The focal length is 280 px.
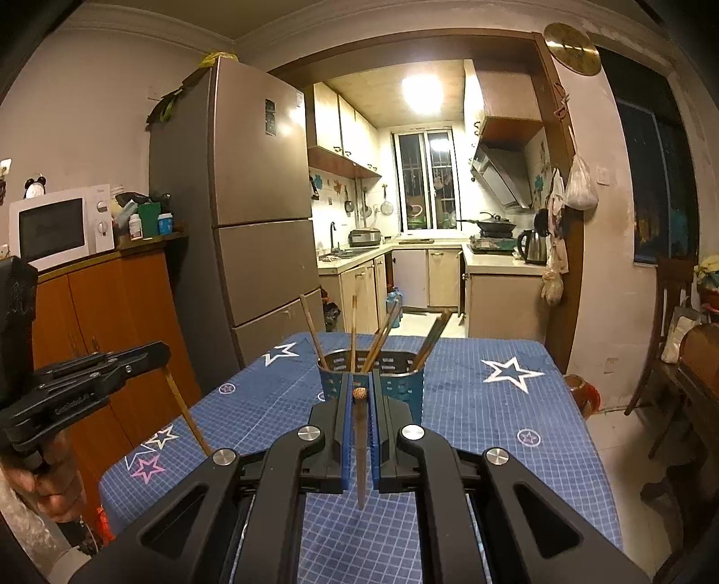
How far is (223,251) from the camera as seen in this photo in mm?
830

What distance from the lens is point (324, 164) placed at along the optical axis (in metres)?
2.318

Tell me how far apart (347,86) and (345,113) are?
0.284 metres

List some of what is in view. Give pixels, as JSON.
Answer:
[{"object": "reddish-brown wooden chopstick", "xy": [360, 449]}]

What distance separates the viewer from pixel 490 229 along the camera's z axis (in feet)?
6.295

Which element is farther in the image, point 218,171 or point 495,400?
point 218,171

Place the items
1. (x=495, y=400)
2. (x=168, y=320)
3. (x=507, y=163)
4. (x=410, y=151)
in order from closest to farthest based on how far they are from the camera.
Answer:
(x=495, y=400)
(x=168, y=320)
(x=507, y=163)
(x=410, y=151)

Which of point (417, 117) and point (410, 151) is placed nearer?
point (417, 117)

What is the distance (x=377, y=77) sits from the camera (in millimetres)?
1717

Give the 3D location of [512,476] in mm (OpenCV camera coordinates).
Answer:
(42, 46, 56)

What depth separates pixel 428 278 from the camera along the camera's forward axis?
298.0 centimetres

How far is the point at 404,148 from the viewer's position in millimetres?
3120

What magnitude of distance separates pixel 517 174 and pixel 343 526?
2265 millimetres

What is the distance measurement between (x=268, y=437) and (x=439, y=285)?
2.773 metres

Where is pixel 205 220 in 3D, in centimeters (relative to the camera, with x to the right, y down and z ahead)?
(-53.5, -30.1, 82.9)

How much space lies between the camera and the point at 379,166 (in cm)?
307.2

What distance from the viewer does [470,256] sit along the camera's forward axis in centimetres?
181.4

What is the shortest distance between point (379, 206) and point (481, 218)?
60.11 inches
